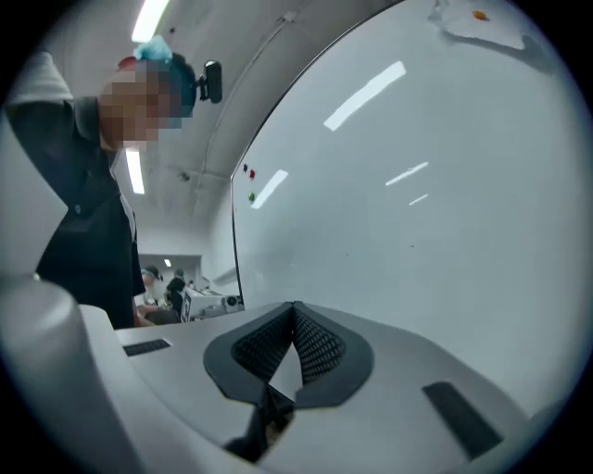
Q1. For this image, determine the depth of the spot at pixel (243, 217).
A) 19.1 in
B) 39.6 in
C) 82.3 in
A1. A

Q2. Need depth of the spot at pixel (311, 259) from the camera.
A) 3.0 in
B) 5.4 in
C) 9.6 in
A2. C

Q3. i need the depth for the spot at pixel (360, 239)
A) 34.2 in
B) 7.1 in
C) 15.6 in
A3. B

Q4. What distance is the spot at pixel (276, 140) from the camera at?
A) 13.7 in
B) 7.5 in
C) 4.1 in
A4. A

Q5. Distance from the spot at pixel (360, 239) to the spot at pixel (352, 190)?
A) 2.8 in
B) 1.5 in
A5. A

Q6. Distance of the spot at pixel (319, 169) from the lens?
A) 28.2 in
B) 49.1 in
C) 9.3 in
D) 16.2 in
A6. C

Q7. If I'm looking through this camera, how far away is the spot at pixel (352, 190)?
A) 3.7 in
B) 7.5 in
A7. B

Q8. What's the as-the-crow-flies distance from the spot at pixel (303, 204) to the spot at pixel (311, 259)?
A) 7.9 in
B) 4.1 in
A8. B

